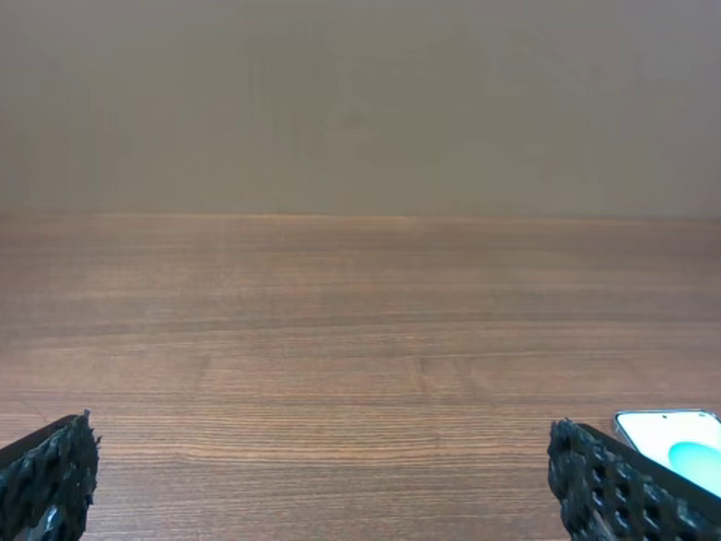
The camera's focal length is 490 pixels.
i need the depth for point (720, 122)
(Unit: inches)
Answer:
23.8
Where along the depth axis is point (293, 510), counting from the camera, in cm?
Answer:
26.9
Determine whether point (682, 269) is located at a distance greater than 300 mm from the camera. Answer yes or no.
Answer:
Yes.
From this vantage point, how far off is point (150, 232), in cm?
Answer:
56.7
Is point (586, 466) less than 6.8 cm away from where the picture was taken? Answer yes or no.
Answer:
No.
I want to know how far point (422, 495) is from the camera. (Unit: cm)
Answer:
28.3
